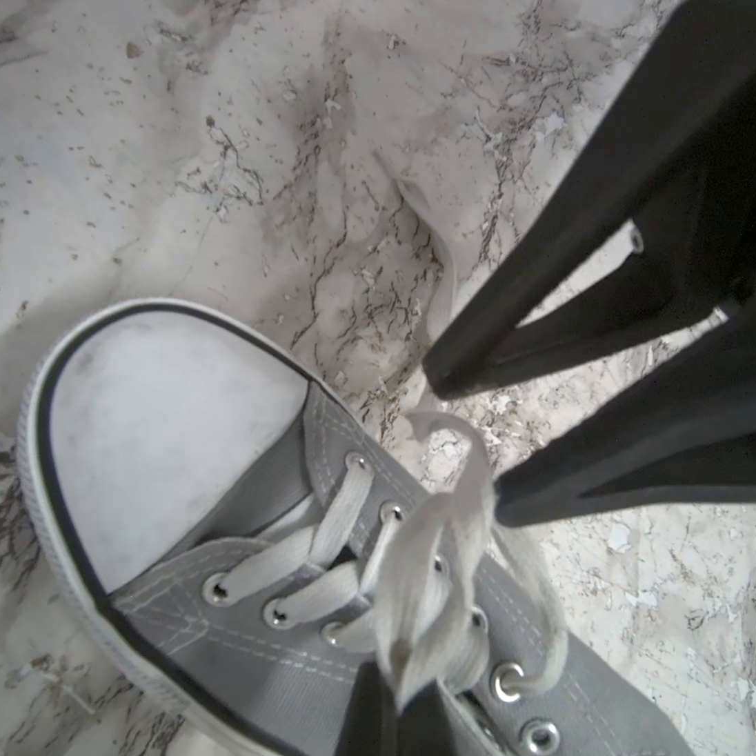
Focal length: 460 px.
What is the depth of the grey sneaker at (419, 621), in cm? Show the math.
True span ≈ 19.1 cm
Edges: (18, 436), (687, 746)
Span in pixels = √((687 − 18)² + (746 − 436)²) = 737 px
Depth = focal length × true span / span in pixels = 460 × 19.1 / 737 = 11.9 cm
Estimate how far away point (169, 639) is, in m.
0.113
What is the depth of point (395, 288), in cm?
20.2
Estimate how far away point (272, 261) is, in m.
0.181
